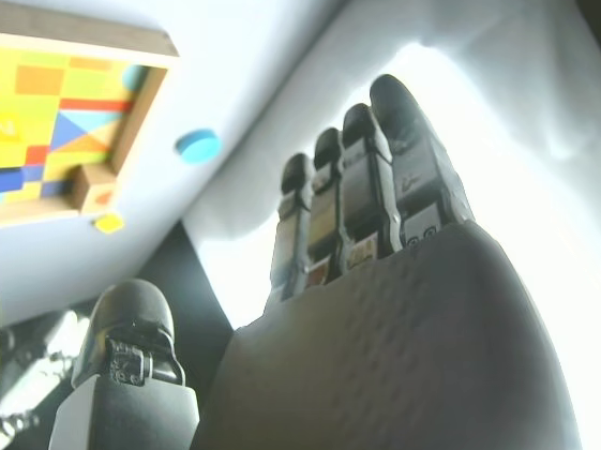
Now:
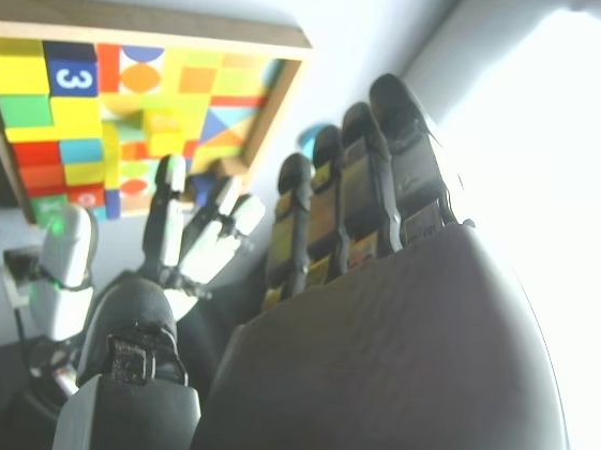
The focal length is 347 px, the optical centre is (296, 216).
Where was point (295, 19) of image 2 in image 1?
[158, 23]
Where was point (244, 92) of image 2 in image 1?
[104, 96]
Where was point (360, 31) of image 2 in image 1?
[234, 41]
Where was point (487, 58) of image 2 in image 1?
[355, 80]
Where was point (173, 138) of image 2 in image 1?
[10, 146]
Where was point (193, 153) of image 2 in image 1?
[44, 160]
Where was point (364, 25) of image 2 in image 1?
[238, 35]
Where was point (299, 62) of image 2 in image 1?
[165, 70]
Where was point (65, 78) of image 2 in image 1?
out of view
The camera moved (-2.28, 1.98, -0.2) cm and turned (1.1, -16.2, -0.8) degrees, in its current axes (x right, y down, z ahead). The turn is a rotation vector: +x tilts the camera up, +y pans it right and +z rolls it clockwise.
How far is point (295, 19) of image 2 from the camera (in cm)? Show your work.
Same point in image 1: (158, 23)
Lens distortion: small
Corrected for the turn = (158, 23) rotated by (-1.1, 16.2, 0.8) degrees = (266, 43)
Parallax in x = 266 − 295 = -29 px
Pixels from centre = 266 − 296 = -30 px
Depth = (focal length × move right − pixels from centre × move ahead) ÷ parallax = (347 × (-2.28) − (-30) × (-0.2)) ÷ (-29) = (-791.16 − 6) ÷ (-29) = -797.16 ÷ (-29) = 27.5 cm
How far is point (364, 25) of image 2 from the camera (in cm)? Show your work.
Same point in image 1: (238, 35)
Lens distortion: small
Corrected for the turn = (238, 35) rotated by (-1.1, 16.2, 0.8) degrees = (339, 44)
Parallax in x = 339 − 364 = -25 px
Pixels from centre = 339 − 296 = 43 px
Depth = (focal length × move right − pixels from centre × move ahead) ÷ parallax = (347 × (-2.28) − 43 × (-0.2)) ÷ (-25) = (-791.16 − (-8.6)) ÷ (-25) = -782.56 ÷ (-25) = 31.3 cm
